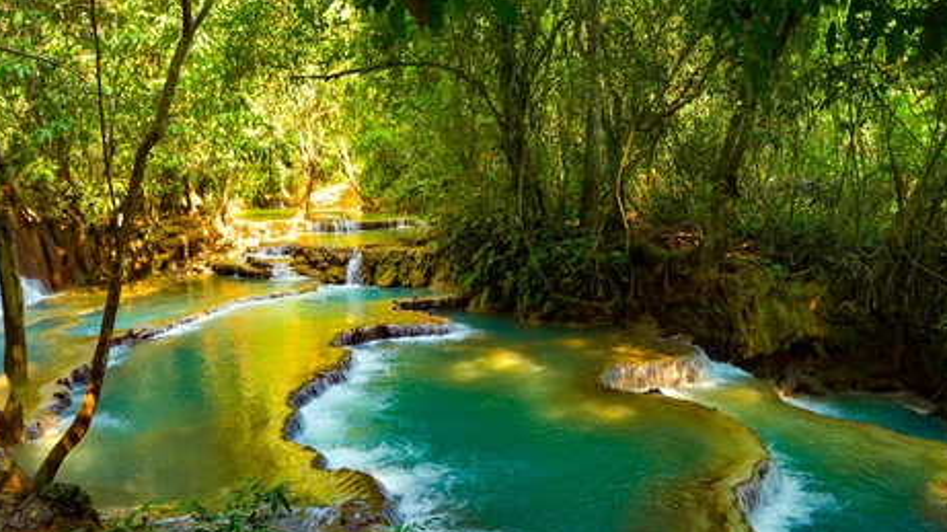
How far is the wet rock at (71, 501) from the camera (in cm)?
452.0
